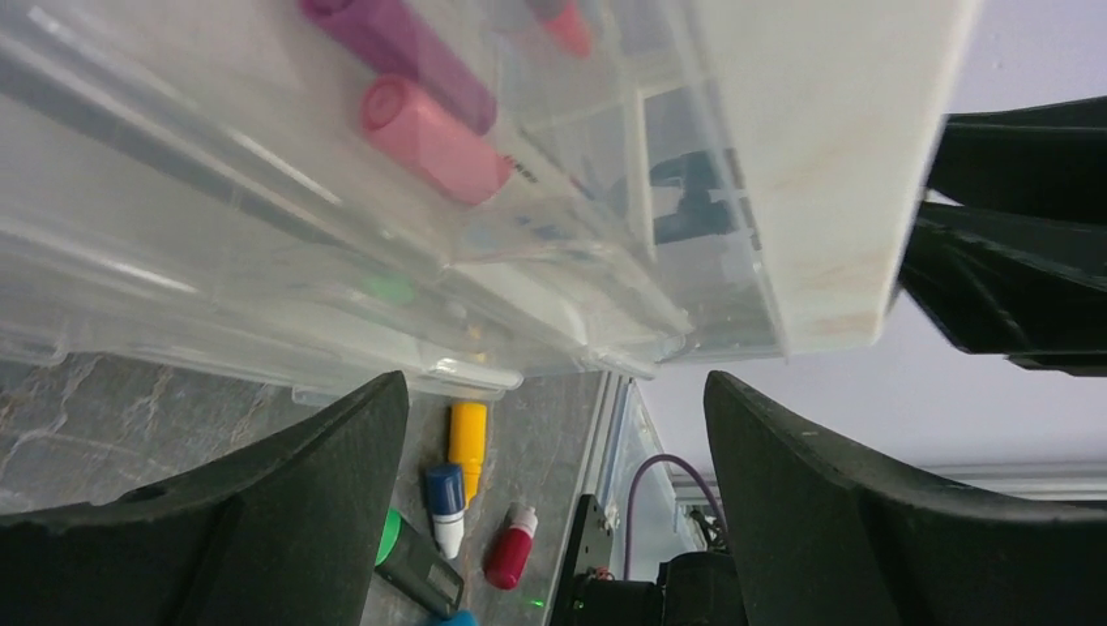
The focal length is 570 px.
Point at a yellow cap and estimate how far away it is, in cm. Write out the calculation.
Pixel: (470, 411)
Opposite edges: (464, 497), (469, 402)
Span in the image = sqrt((469 - 464)**2 + (497 - 402)**2) = 95 px
Actual span ~ 5.5 cm
Depth = focal length * actual span / span in the image = 570 * 5.5 / 95 = 33.0 cm
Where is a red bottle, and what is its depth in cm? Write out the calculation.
Pixel: (509, 557)
Opposite edges: (496, 587), (531, 507)
Span in the image = sqrt((531 - 496)**2 + (587 - 507)**2) = 87 px
Actual span ~ 5.7 cm
Depth = focal length * actual span / span in the image = 570 * 5.7 / 87 = 37.3 cm
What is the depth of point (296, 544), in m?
0.086
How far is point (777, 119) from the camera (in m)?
0.069
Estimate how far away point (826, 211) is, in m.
0.093
